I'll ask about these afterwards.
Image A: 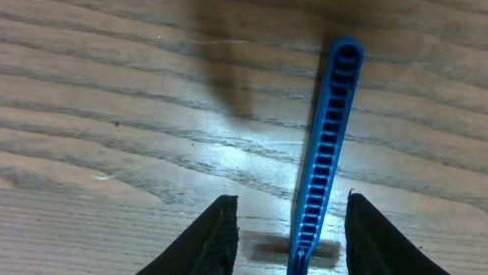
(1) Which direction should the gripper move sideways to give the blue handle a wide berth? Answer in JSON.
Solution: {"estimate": "left"}
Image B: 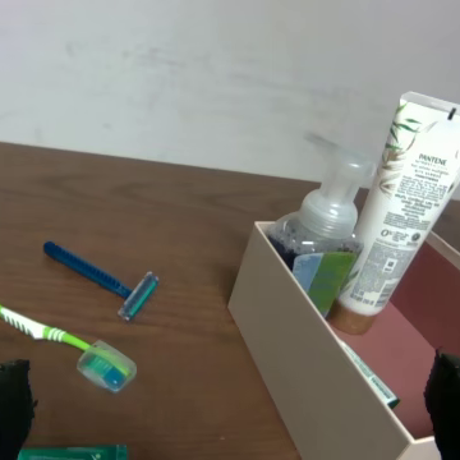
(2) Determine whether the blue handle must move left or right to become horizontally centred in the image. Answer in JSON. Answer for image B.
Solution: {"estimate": "right"}
